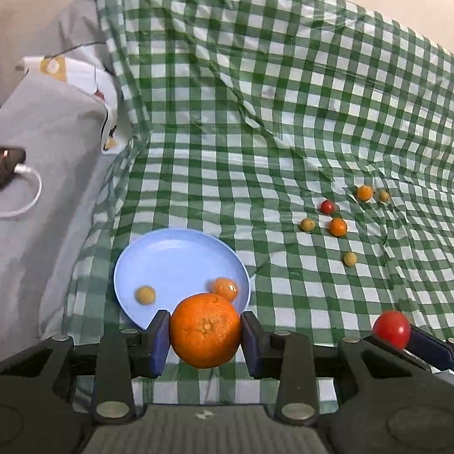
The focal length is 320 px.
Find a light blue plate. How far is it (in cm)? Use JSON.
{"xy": [179, 262], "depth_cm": 48.8}
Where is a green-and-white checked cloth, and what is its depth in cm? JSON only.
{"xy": [271, 95], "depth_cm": 69.5}
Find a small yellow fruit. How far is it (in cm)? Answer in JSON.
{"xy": [306, 225], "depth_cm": 58.9}
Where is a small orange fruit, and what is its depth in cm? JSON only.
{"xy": [205, 328], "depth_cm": 12.6}
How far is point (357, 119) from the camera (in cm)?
72.9
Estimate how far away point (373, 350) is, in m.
0.085
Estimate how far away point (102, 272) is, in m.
0.419
